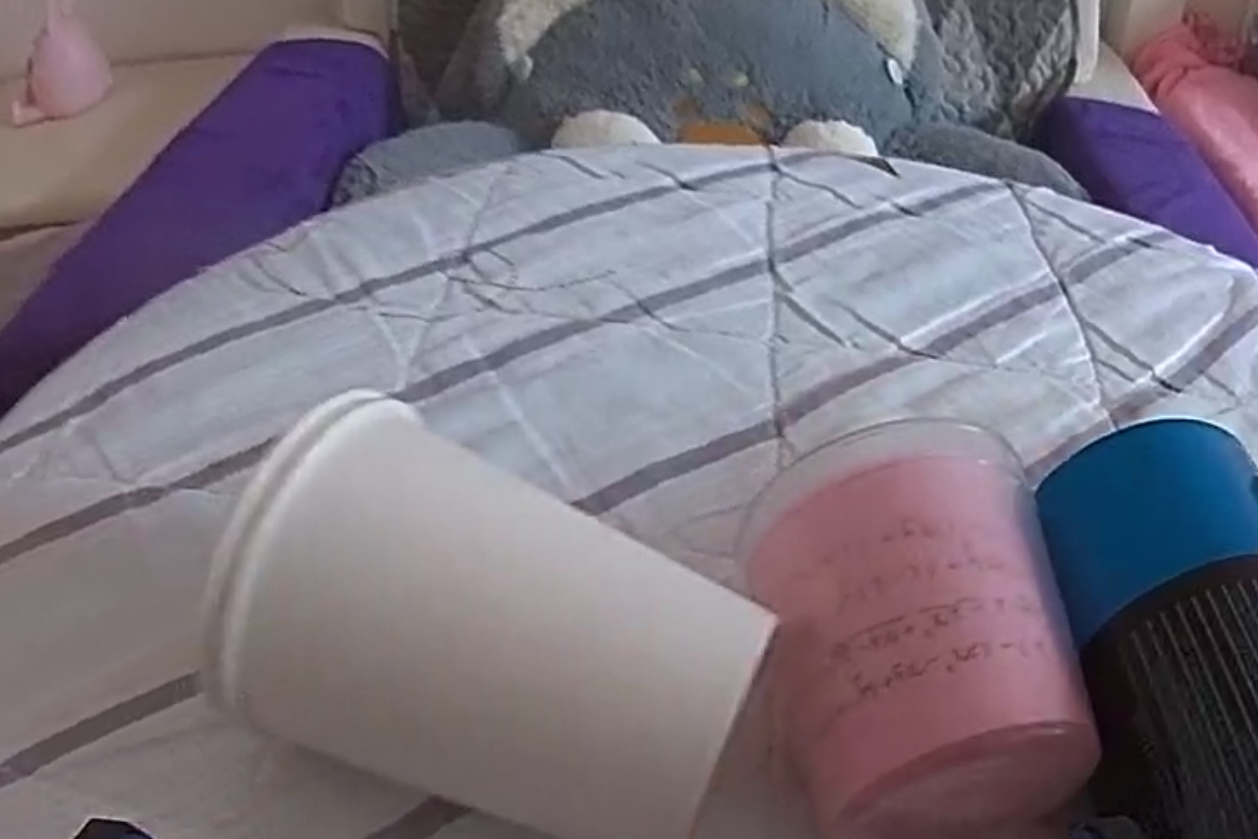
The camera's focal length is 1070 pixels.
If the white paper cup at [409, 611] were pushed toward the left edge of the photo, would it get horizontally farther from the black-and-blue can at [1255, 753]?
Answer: Yes
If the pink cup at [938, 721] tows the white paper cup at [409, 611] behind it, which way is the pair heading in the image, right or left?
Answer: Right
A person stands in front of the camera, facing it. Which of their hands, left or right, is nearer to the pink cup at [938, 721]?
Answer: Left
